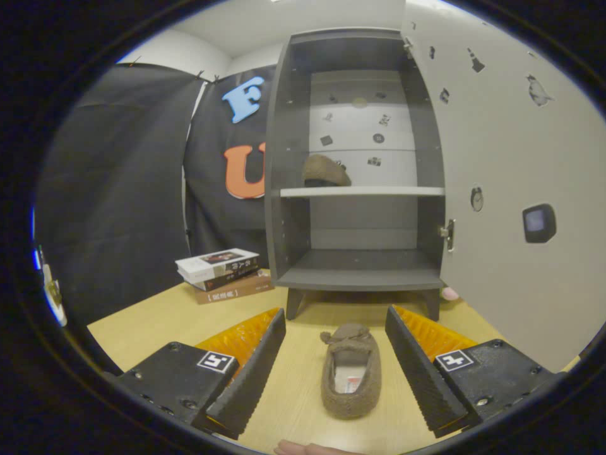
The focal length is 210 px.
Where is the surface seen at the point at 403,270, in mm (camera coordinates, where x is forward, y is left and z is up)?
(394, -212, -106)

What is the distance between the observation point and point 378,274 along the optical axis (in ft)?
1.288

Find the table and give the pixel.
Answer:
[143, 322]

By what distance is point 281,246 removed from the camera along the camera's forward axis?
43.7 centimetres

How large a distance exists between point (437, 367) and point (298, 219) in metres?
0.498

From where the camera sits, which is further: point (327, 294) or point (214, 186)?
point (214, 186)

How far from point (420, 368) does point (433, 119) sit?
20.05 inches

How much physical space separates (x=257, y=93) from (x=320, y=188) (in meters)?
0.931

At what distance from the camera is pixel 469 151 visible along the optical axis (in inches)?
8.07

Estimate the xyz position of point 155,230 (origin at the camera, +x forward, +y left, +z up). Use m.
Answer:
(0.821, 0.725, -0.006)

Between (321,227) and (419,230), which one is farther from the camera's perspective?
(321,227)

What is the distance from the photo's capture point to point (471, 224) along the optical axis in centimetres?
22.3

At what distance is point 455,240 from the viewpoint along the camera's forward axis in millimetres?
274

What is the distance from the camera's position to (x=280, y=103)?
0.407 metres

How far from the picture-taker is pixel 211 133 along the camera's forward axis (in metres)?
0.953

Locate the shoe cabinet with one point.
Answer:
(358, 170)

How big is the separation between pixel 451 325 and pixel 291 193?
0.473m

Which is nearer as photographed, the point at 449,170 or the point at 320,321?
the point at 449,170

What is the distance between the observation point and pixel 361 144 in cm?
59.4
